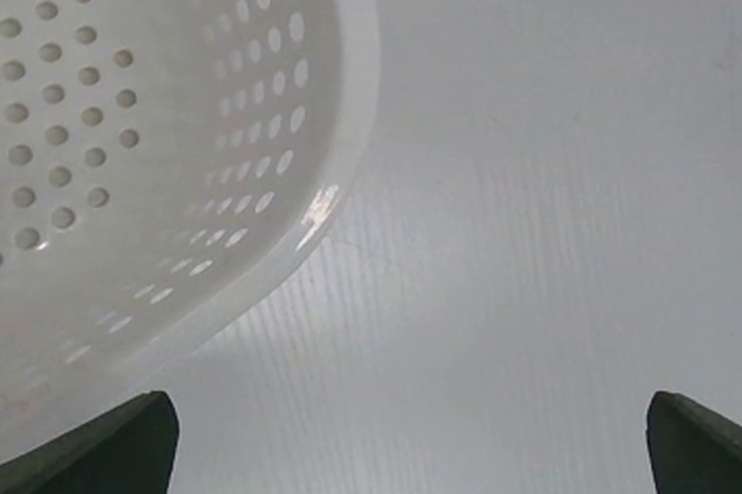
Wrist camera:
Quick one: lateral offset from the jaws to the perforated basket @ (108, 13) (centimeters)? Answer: 9.3 centimeters to the left
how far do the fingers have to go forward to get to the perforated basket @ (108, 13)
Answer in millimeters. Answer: about 147 millimeters
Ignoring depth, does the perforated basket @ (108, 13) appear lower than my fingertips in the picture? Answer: no
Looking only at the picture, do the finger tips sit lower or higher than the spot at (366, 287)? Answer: lower
